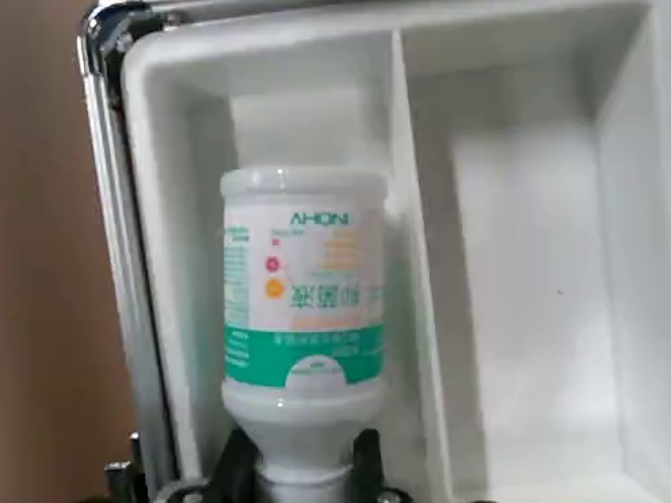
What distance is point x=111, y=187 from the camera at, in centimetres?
13.4cm
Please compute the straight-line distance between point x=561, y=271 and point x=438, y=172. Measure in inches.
2.0in
